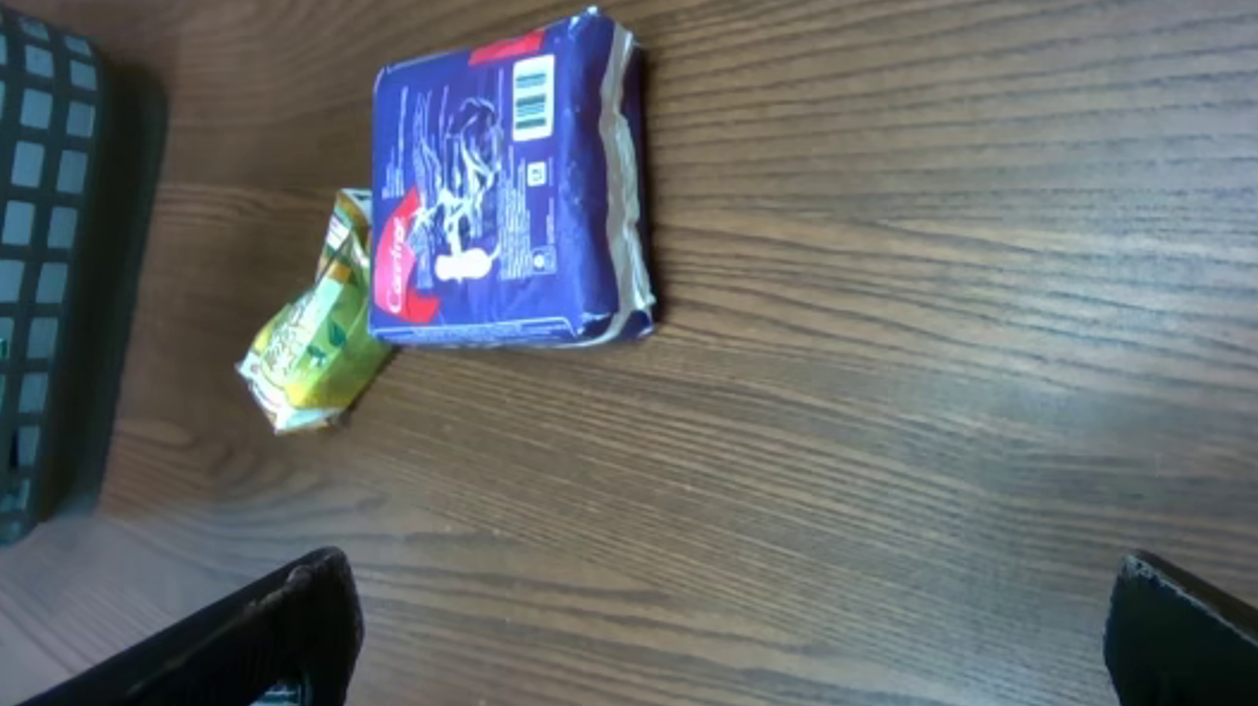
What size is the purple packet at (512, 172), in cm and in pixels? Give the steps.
Real span ≈ 12.3 cm
Edge pixels: (512, 39), (512, 344)
Span in pixels = 344 - 39 = 305 px
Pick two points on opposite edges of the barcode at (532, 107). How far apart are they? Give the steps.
Real span ≈ 3.3 cm
Edge pixels: (532, 58), (532, 139)
Span in pixels = 139 - 58 = 81 px
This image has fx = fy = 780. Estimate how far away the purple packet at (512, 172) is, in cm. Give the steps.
Depth = focal length * real span / span in pixels = 780 * 12.3 / 305 = 31.5 cm
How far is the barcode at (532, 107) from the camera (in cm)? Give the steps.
Depth = focal length * real span / span in pixels = 780 * 3.3 / 81 = 31.8 cm
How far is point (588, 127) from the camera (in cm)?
30.0
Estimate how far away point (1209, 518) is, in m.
0.239
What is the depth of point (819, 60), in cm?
31.0
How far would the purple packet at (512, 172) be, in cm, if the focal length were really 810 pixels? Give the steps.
Depth = focal length * real span / span in pixels = 810 * 12.3 / 305 = 32.7 cm
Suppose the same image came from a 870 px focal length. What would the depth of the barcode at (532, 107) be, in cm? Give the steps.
Depth = focal length * real span / span in pixels = 870 * 3.3 / 81 = 35.4 cm
